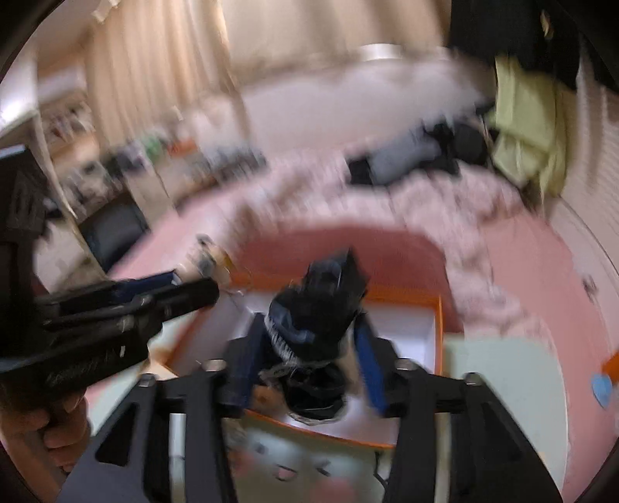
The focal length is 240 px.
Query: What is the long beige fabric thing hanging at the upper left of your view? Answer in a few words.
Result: A curtain
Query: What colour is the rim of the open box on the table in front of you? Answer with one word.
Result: Orange
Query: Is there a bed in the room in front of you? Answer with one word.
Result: Yes
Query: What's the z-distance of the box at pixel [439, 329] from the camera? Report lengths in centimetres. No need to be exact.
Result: approximately 17 centimeters
